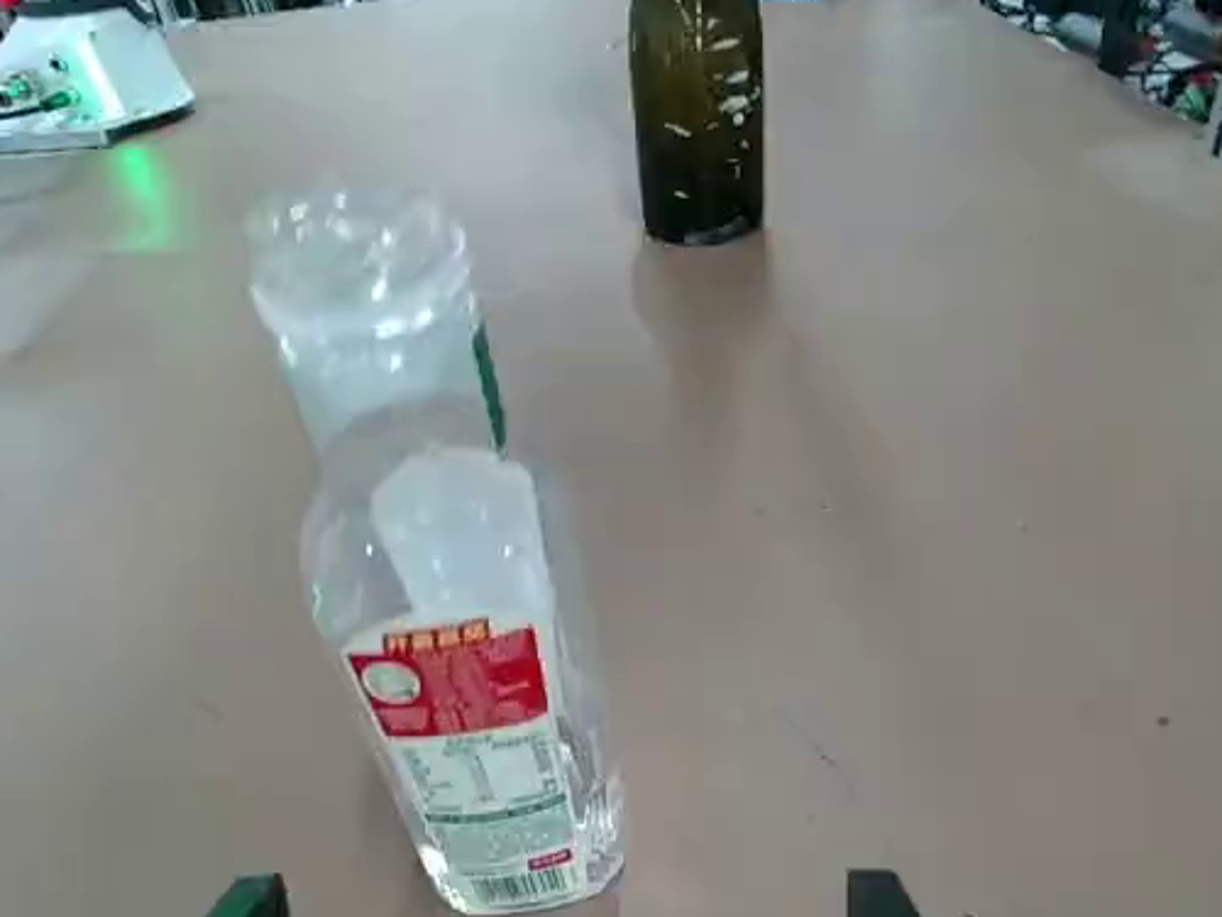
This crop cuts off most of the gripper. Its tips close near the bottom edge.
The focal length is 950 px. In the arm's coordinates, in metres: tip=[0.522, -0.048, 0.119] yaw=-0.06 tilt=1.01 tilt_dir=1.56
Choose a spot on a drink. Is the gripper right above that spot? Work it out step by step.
Drink: pixel (455, 588)
Where the gripper would land: below the picture
Offset right in the picture ≈ -0.027 m
Offset up in the picture ≈ 0.062 m
Picture right, in the arm's axes = (cos(yaw), sin(yaw)) = (cos(-0.06), sin(-0.06)) = (0.998, -0.060)
Picture up, in the arm's axes = (-sin(yaw), cos(yaw)) = (0.060, 0.998)
Move = offset right × picture right + offset up × picture up = -0.027 × (0.998, -0.060) + 0.062 × (0.060, 0.998) = (-0.023, 0.063) m
New position = tip + move = (0.522, -0.048) + (-0.023, 0.063) = (0.499, 0.015) m
Length of the move = √((-0.023)² + 0.063²) = 0.067 m
Lined up (within 0.02 m)? 0.067 ≥ 0.02, so no
